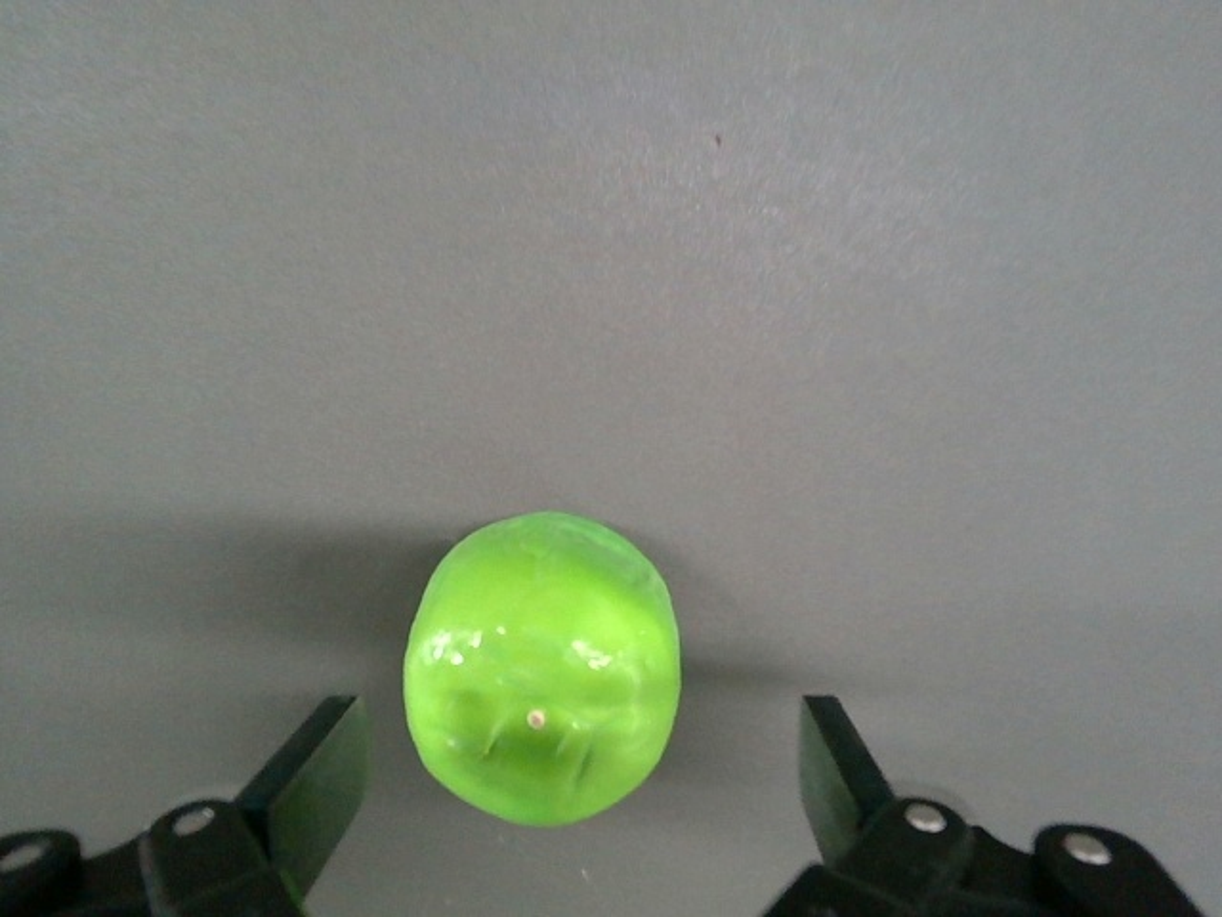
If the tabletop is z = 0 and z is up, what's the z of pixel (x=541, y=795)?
About 7.6cm.

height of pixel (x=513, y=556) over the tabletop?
About 4.8cm.

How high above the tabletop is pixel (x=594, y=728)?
About 7.6cm.

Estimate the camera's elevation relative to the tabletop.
About 22.9cm.

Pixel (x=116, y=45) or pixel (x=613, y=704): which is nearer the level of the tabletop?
Pixel (x=116, y=45).

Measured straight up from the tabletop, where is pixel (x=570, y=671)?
About 7.5cm.

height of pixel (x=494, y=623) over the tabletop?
About 6.6cm.

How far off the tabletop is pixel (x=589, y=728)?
About 7.7cm.

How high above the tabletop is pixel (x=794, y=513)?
About 0.0cm.

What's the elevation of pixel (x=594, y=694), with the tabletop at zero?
About 7.6cm.

